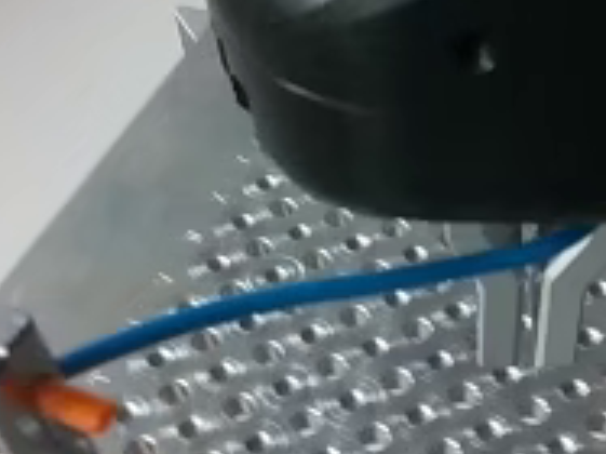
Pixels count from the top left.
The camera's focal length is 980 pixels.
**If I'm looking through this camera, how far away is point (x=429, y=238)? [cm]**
32.0

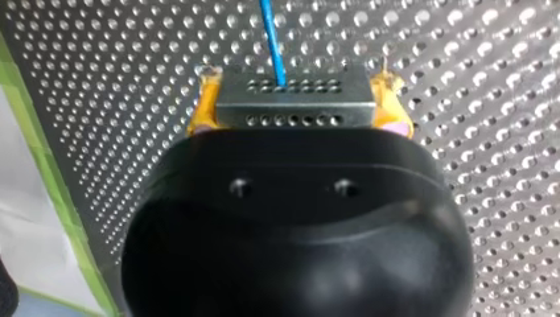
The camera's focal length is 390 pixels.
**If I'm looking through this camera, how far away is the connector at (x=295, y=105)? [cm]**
11.6

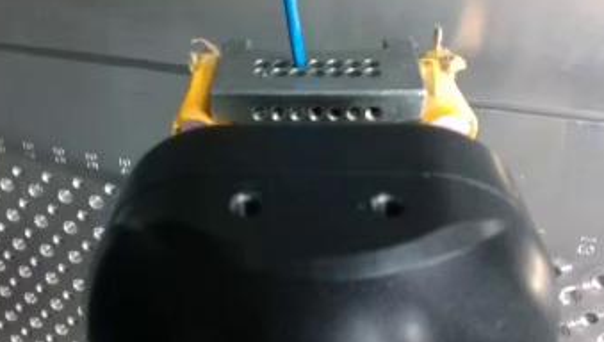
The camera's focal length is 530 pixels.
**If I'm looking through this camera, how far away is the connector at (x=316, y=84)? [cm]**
11.9

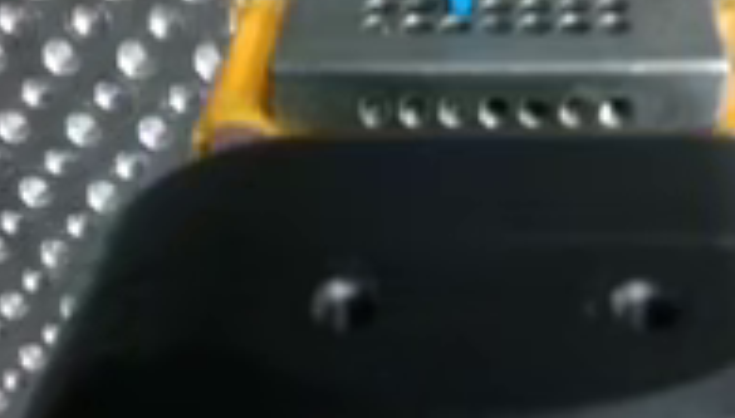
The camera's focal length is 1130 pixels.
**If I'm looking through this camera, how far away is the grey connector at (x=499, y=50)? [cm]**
11.9

